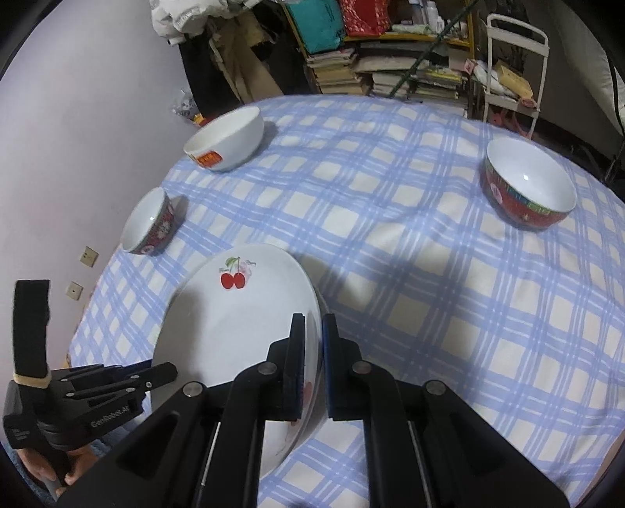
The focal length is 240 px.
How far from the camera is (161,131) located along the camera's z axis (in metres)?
0.91

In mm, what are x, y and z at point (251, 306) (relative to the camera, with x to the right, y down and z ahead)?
(-50, 40, 195)

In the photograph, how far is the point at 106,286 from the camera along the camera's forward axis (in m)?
0.35

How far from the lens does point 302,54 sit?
2.581 ft

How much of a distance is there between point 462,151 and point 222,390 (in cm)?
31.8

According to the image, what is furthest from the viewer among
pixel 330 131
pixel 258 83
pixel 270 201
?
pixel 258 83

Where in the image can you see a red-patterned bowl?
(150, 222)

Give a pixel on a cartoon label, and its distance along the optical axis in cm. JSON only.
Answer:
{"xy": [209, 159], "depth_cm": 30.1}

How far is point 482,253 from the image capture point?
0.18 m

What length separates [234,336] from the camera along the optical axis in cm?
19.4

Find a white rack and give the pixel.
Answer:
(515,66)

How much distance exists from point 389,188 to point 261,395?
23.0 cm

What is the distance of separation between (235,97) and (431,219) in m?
1.09

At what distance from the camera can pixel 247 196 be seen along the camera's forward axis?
0.970 feet

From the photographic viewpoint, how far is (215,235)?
0.29 m

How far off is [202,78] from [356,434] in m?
1.20

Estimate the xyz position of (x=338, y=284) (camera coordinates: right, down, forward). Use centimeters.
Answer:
(2.3, 2.2, 21.0)

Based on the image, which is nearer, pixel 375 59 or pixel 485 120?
pixel 485 120

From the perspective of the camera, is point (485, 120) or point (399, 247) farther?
point (485, 120)

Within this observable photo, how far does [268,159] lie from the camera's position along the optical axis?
32.1 centimetres

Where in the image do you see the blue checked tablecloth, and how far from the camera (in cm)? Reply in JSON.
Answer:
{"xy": [429, 312], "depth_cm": 17.5}
